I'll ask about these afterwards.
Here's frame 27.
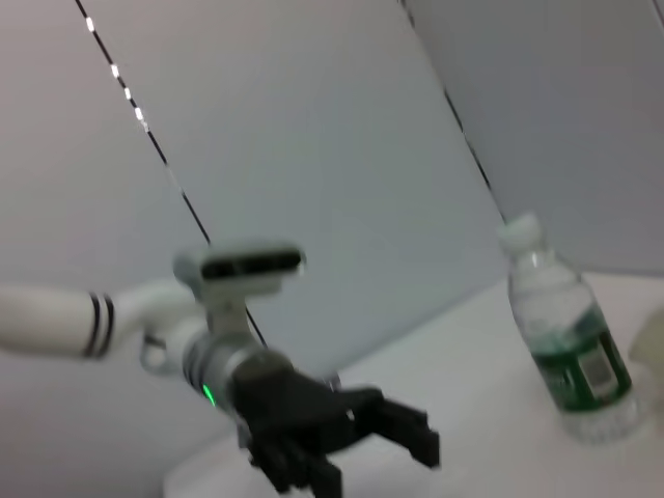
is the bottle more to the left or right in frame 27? Right.
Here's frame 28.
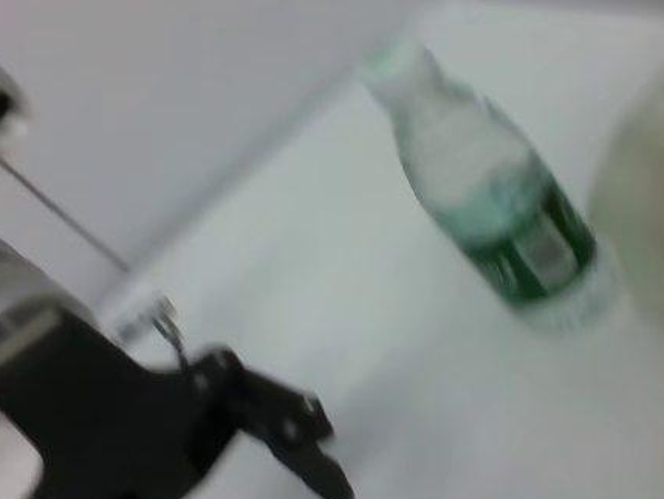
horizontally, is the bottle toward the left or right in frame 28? Right.
